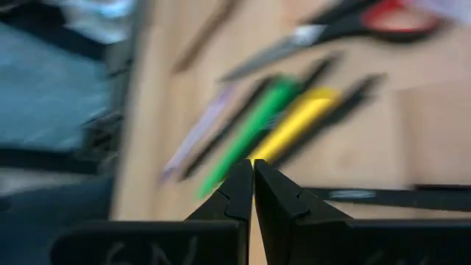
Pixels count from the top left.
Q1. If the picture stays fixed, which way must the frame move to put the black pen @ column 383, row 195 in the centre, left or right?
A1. right

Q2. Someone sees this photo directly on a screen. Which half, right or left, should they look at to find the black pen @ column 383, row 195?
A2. right

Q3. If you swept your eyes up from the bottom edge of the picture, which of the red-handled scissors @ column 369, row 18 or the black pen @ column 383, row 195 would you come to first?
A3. the black pen

